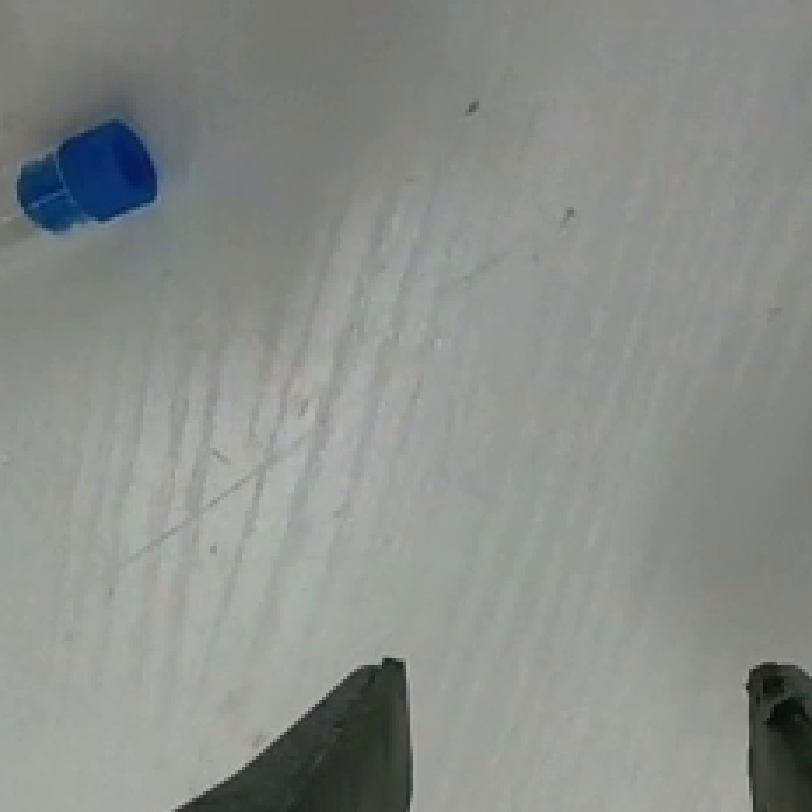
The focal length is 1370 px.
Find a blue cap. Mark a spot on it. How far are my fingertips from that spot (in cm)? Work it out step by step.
Where the fingertips would meet: pixel (577, 691), depth ≈ 14.9 cm
Blue cap: pixel (92, 180), depth ≈ 19.6 cm
Forward = object depth − fingertip depth = 19.6 − 14.9 = 4.7 cm
Right of the fingertips ≈ -7.0 cm
Down from the fingertips ≈ -6.8 cm
Straight-line distance = √(forward² + right² + down²) = √(4.7² + (-7.0)² + (-6.8)²) = 10.8 cm
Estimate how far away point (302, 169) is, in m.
0.202
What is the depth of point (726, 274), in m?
0.200
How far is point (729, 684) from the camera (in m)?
0.217
